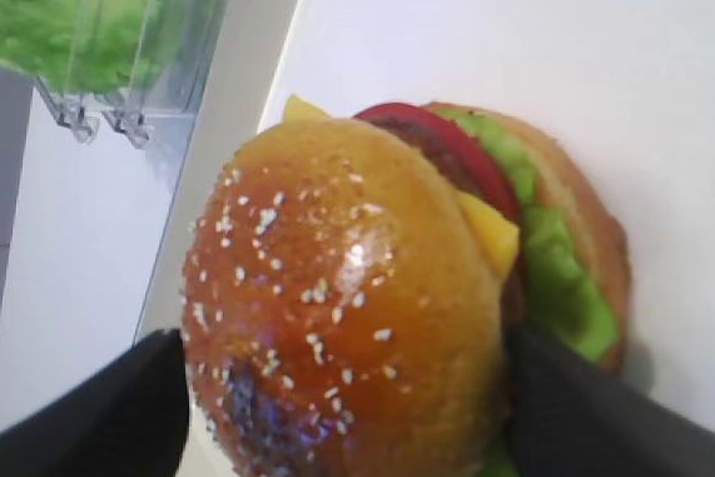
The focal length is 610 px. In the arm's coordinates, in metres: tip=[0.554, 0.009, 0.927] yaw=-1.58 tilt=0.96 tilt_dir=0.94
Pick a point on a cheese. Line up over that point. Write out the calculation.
Cheese: pixel (492, 230)
Spot straight below the gripper: (342, 393)
Offset right in the picture: about 0.029 m
Offset up in the picture: about 0.030 m
Picture right, in the arm's axes = (cos(yaw), sin(yaw)) = (cos(-1.58), sin(-1.58)) = (-0.009, -1.000)
Picture up, in the arm's axes = (-sin(yaw), cos(yaw)) = (1.000, -0.009)
Move = offset right * picture right + offset up * picture up = 0.029 * (-0.009, -1.000) + 0.030 * (1.000, -0.009) = (0.030, -0.029) m
Goal = tip + move = (0.554, 0.009) + (0.030, -0.029) = (0.584, -0.020) m
Length of the move = sqrt(0.030^2 + (-0.029)^2) = 0.042 m
Lined up already (within 0.02 m)? 0.042 >= 0.02, so no
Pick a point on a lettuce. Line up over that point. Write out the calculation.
Lettuce: pixel (561, 293)
Spot straight below the gripper: (342, 393)
Offset right in the picture: about 0.024 m
Offset up in the picture: about 0.020 m
Picture right, in the arm's axes = (cos(yaw), sin(yaw)) = (cos(-1.58), sin(-1.58)) = (-0.009, -1.000)
Picture up, in the arm's axes = (-sin(yaw), cos(yaw)) = (1.000, -0.009)
Move = offset right * picture right + offset up * picture up = 0.024 * (-0.009, -1.000) + 0.020 * (1.000, -0.009) = (0.020, -0.024) m
Goal = tip + move = (0.554, 0.009) + (0.020, -0.024) = (0.574, -0.015) m
Length of the move = sqrt(0.020^2 + (-0.024)^2) = 0.031 m
Lined up already (within 0.02 m)? 0.031 >= 0.02, so no
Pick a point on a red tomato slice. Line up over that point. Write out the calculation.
Red tomato slice: pixel (452, 137)
Spot straight below the gripper: (342, 393)
Offset right in the picture: about 0.009 m
Offset up in the picture: about 0.055 m
Picture right, in the arm's axes = (cos(yaw), sin(yaw)) = (cos(-1.58), sin(-1.58)) = (-0.009, -1.000)
Picture up, in the arm's axes = (-sin(yaw), cos(yaw)) = (1.000, -0.009)
Move = offset right * picture right + offset up * picture up = 0.009 * (-0.009, -1.000) + 0.055 * (1.000, -0.009) = (0.055, -0.009) m
Goal = tip + move = (0.554, 0.009) + (0.055, -0.009) = (0.609, 0.000) m
Length of the move = sqrt(0.055^2 + (-0.009)^2) = 0.056 m
Lined up already (within 0.02 m)? 0.056 >= 0.02, so no
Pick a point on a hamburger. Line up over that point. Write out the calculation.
Hamburger: pixel (311, 306)
Spot straight below the gripper: (342, 393)
Offset right in the picture: about 0.016 m, after correcting for the viewing angle (in raw pixels, the point is left of the landing spot)
Offset up in the picture: about 0.017 m
Picture right, in the arm's axes = (cos(yaw), sin(yaw)) = (cos(-1.58), sin(-1.58)) = (-0.009, -1.000)
Picture up, in the arm's axes = (-sin(yaw), cos(yaw)) = (1.000, -0.009)
Move = offset right * picture right + offset up * picture up = 0.016 * (-0.009, -1.000) + 0.017 * (1.000, -0.009) = (0.017, -0.016) m
Goal = tip + move = (0.554, 0.009) + (0.017, -0.016) = (0.571, -0.007) m
Length of the move = sqrt(0.017^2 + (-0.016)^2) = 0.023 m
Lined up already (within 0.02 m)? 0.023 >= 0.02, so no
